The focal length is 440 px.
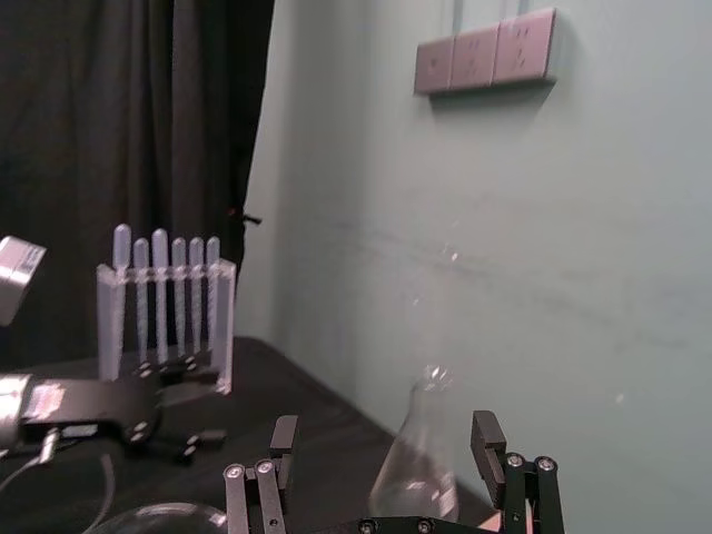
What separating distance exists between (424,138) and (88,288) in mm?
872

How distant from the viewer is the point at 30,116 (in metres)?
0.96

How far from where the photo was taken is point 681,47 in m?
0.52

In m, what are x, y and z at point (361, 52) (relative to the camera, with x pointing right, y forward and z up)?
(0.001, 0.945, 0.480)

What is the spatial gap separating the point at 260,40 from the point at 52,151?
1.812 ft

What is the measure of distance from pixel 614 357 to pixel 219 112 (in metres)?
0.96

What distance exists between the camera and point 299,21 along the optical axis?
1.12 metres

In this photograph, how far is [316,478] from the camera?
0.52 meters

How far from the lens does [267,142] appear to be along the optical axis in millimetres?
1243

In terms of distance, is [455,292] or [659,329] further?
[455,292]

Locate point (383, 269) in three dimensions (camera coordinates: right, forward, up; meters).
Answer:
(0.047, 0.905, 0.008)

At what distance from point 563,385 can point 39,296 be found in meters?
1.14

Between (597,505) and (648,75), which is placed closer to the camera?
(648,75)

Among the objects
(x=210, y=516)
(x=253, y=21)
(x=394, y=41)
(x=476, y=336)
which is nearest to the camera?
(x=210, y=516)

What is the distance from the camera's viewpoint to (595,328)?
597 millimetres

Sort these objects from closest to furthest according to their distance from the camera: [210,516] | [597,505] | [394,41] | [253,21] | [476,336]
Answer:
[210,516] → [597,505] → [476,336] → [394,41] → [253,21]

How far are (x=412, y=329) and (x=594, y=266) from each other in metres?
0.35

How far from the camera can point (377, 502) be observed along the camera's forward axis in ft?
1.32

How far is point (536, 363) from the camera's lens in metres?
0.66

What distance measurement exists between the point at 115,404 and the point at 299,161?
0.84 m

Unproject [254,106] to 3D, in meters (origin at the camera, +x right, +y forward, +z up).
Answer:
(-0.271, 1.113, 0.428)

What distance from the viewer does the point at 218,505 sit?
45.6cm
